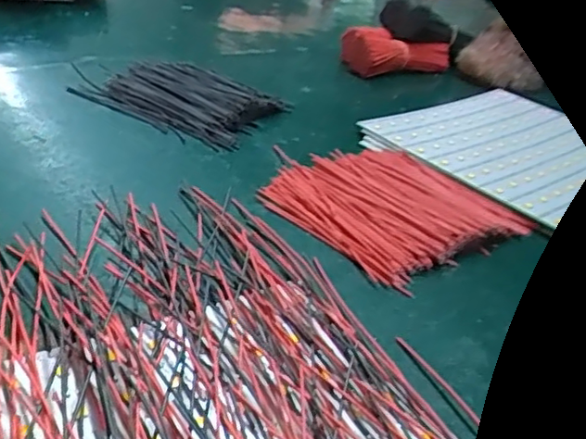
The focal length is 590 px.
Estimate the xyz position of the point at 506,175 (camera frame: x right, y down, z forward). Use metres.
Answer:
(0.161, -0.033, 0.447)

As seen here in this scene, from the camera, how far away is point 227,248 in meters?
0.327

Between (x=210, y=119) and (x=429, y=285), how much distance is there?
0.233 m

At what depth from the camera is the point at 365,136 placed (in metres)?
0.484

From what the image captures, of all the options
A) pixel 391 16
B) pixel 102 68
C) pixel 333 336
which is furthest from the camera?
pixel 391 16

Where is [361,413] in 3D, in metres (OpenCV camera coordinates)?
(0.028, 0.079, 0.241)

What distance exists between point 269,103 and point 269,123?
24mm

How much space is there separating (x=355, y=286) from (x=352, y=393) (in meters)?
0.088

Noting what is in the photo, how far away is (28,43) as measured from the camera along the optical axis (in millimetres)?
622

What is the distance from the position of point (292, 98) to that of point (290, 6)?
22.29 inches

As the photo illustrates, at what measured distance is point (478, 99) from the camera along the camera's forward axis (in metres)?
0.586

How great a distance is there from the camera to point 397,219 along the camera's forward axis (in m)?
0.366

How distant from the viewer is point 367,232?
358mm

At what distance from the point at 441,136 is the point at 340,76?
17.6 centimetres

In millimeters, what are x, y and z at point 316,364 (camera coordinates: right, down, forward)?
(10, 63, 260)

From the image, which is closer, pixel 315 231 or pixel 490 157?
pixel 315 231

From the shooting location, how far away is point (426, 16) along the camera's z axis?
64.1 centimetres

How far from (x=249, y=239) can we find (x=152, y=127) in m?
0.176

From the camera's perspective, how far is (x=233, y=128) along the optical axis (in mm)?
473

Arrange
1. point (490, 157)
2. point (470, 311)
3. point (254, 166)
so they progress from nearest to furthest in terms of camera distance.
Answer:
1. point (470, 311)
2. point (254, 166)
3. point (490, 157)

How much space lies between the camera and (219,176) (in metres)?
0.415

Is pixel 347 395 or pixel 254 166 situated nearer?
pixel 347 395
